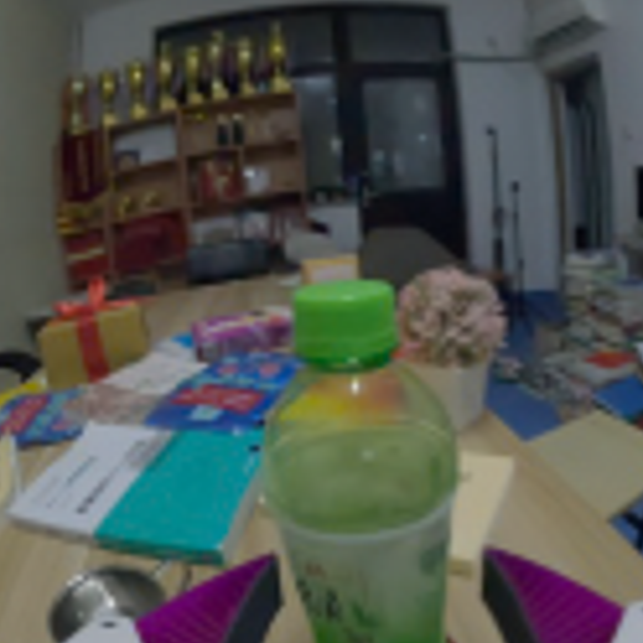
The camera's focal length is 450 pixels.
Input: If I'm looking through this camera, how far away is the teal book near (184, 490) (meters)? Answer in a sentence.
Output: It's roughly 0.37 meters from the lens.
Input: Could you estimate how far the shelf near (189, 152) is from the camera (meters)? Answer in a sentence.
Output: It's roughly 2.82 meters from the lens.
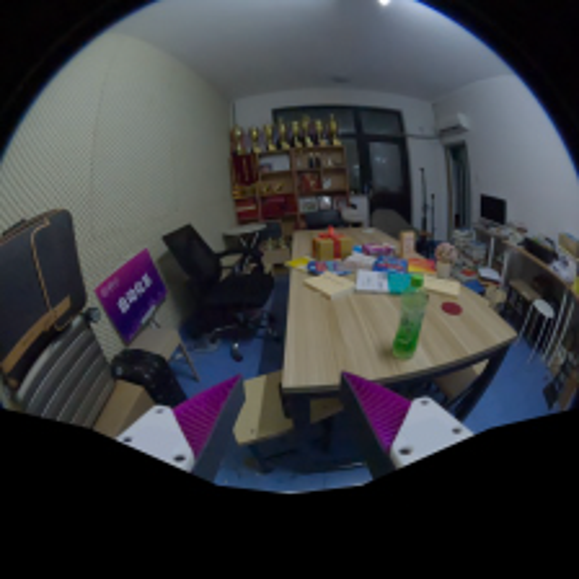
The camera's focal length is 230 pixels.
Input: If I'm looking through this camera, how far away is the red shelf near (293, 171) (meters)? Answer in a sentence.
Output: It's roughly 3.10 meters from the lens.
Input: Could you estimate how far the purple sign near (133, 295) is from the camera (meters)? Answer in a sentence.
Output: It's roughly 1.21 meters from the lens.
